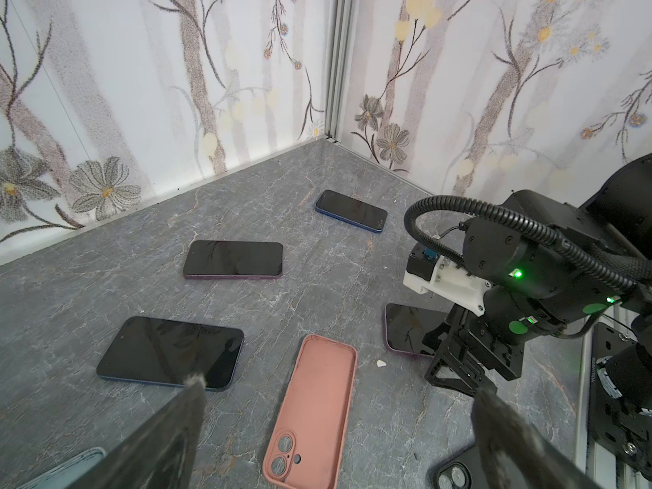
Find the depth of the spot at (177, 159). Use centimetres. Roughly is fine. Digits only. 57
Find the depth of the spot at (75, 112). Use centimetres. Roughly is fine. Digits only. 42
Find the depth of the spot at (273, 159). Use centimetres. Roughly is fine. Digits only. 69
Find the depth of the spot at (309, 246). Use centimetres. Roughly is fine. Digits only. 49
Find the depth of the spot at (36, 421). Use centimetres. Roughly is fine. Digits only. 28
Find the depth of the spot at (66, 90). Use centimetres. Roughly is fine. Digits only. 40
